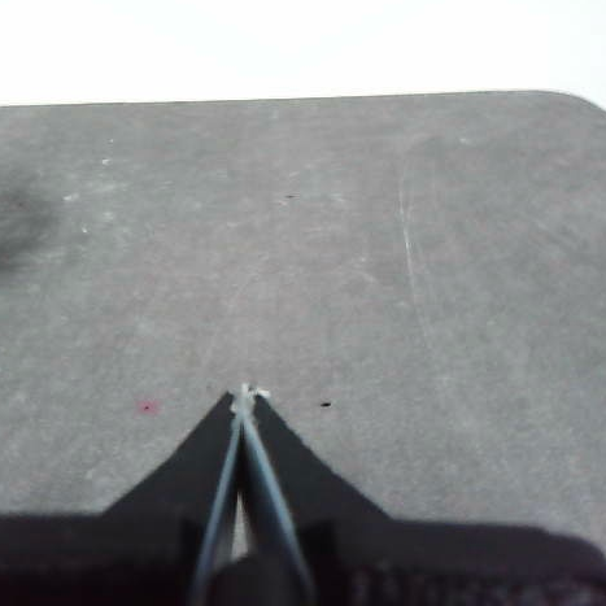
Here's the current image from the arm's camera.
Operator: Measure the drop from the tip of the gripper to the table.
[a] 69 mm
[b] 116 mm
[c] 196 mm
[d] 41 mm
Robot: b
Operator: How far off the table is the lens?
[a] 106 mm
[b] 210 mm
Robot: b
